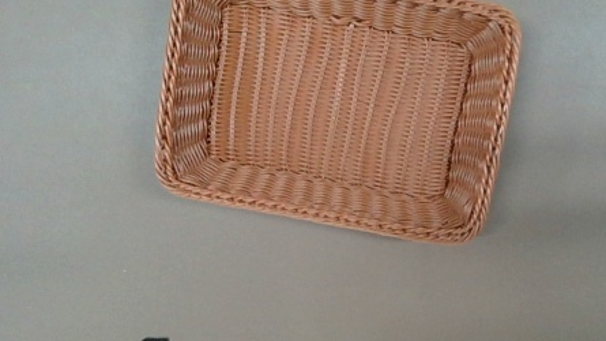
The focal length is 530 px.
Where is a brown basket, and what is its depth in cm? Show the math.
Pixel: (339, 98)
Opposite edges: (164, 66), (505, 129)
Size in pixels = sqrt((505 - 164)^2 + (129 - 66)^2) = 347 px
True size: about 34.4 cm
Distance from the camera = focal length * true size / size in pixels = 530 * 34.4 / 347 = 52.5 cm
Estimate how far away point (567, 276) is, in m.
0.62
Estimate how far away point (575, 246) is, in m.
0.61
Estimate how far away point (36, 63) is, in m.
0.58
